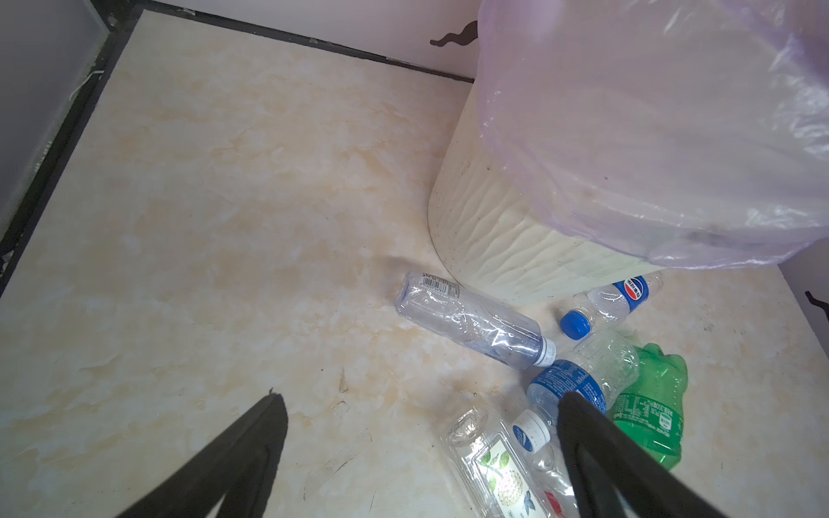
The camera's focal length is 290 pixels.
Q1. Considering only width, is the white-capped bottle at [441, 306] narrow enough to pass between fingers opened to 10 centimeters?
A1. yes

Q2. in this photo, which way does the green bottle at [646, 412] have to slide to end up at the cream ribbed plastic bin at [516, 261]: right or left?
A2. left

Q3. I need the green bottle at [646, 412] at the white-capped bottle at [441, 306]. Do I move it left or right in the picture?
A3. left

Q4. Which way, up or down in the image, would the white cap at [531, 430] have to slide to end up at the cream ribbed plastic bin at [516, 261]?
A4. up

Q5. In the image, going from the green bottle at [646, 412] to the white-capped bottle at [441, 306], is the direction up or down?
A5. up

